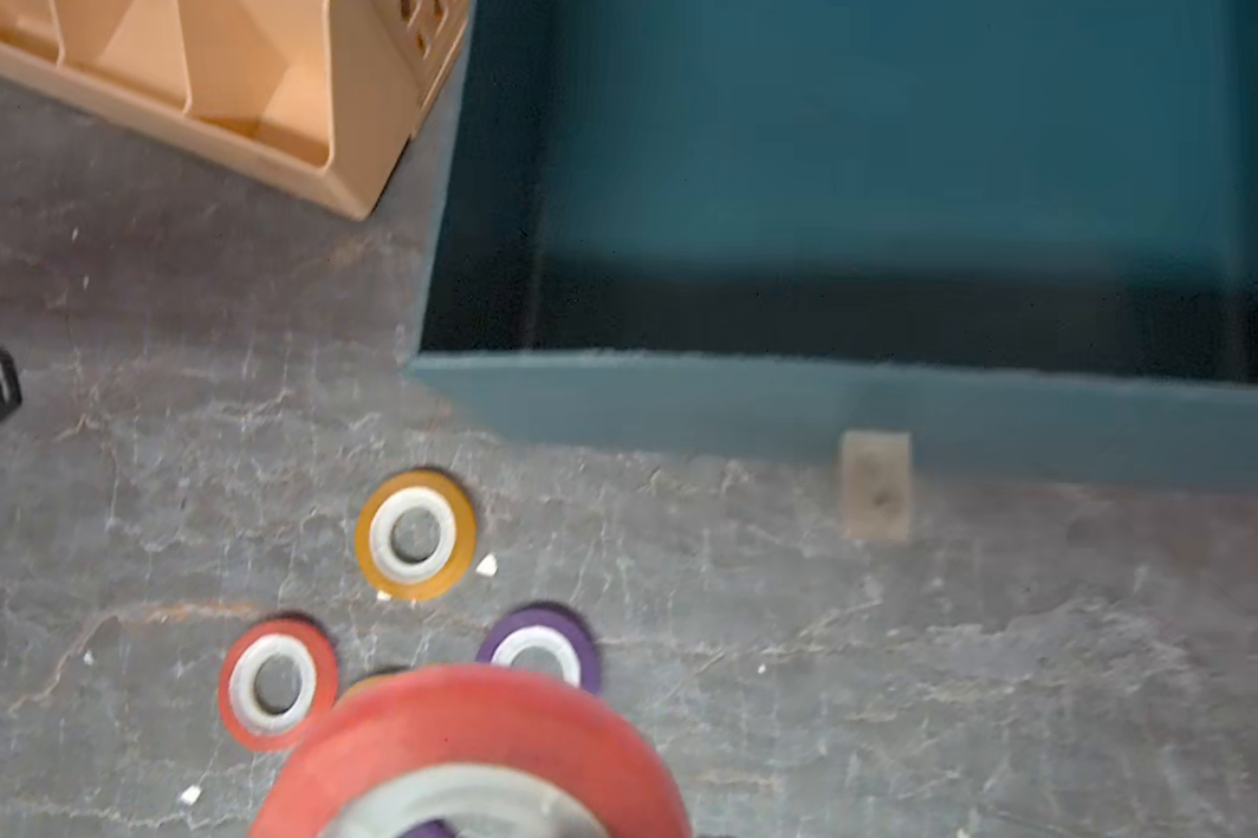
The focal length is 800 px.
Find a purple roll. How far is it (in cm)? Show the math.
Pixel: (536, 628)
Edge pixels: (494, 626), (599, 656)
Size in pixels = sqrt((599 - 494)^2 + (656 - 626)^2) = 109 px
Real size ≈ 4.7 cm
Depth = focal length * real size / size in pixels = 800 * 4.7 / 109 = 34.5 cm
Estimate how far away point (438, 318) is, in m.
0.160
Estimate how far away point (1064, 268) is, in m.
0.198
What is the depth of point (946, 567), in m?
0.333
